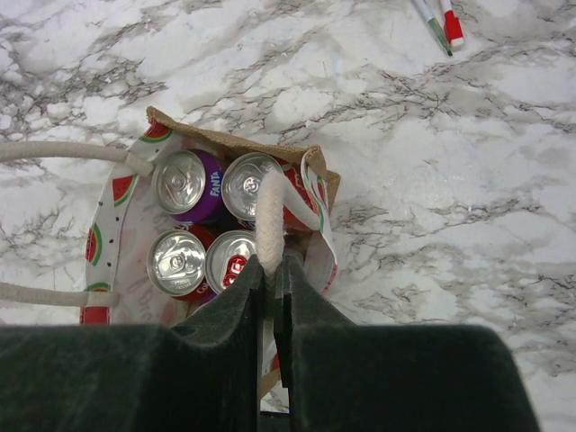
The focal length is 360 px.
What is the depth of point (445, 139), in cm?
36.2
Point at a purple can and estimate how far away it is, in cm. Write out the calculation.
Position in the image: (186, 179)
Opposite edges: (187, 151), (191, 222)
Apparent span = √((191 − 187)² + (222 − 151)²) = 71 px
Real span ≈ 5.9 cm
Distance = focal length × real span / apparent span = 360 × 5.9 / 71 = 29.9 cm
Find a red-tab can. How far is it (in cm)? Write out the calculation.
Position in the image: (230, 251)
Opposite edges: (207, 282), (247, 230)
Apparent span = √((247 − 207)² + (282 − 230)²) = 66 px
Real span ≈ 4.7 cm
Distance = focal length × real span / apparent span = 360 × 4.7 / 66 = 25.6 cm
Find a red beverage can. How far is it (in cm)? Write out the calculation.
Position in the image: (176, 256)
Opposite edges: (178, 299), (182, 225)
Apparent span = √((182 − 178)² + (299 − 225)²) = 74 px
Real span ≈ 6.1 cm
Distance = focal length × real span / apparent span = 360 × 6.1 / 74 = 29.7 cm
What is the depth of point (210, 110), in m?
0.425
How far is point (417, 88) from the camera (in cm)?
37.4
